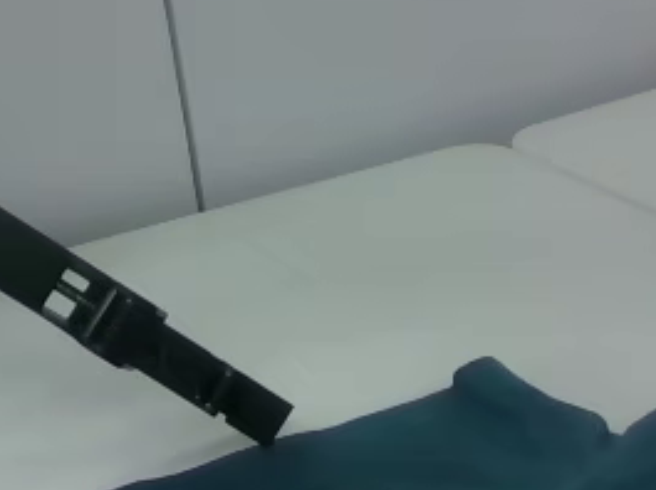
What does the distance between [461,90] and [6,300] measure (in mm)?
311

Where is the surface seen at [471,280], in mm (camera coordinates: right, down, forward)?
(67, 17, 715)

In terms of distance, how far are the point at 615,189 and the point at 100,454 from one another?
1.076ft

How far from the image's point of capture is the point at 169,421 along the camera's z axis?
24.47 inches

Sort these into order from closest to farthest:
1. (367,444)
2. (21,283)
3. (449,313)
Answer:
(21,283), (367,444), (449,313)

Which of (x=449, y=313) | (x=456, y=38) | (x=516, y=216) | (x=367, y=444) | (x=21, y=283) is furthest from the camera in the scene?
(x=456, y=38)

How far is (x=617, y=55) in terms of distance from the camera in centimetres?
94.5

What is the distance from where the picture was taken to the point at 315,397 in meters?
0.63

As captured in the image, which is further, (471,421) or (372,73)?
(372,73)

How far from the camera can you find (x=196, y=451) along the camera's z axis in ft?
1.95

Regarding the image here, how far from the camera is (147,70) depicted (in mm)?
844

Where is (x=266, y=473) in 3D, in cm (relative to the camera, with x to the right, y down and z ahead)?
(-2.3, 8.8, 57.1)

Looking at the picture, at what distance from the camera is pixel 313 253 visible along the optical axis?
2.541 ft

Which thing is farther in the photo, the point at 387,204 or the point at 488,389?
the point at 387,204

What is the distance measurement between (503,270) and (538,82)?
0.24 m

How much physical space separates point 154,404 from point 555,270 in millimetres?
203

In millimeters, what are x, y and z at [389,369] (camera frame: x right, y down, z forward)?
(26, 53, 641)

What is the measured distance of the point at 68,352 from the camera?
69.8 cm

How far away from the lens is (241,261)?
77.7 centimetres

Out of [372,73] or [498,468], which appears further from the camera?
[372,73]

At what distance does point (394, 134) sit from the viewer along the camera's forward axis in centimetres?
90.9

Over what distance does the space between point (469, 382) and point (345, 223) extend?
0.21 metres

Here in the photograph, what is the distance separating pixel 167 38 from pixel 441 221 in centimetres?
19.0
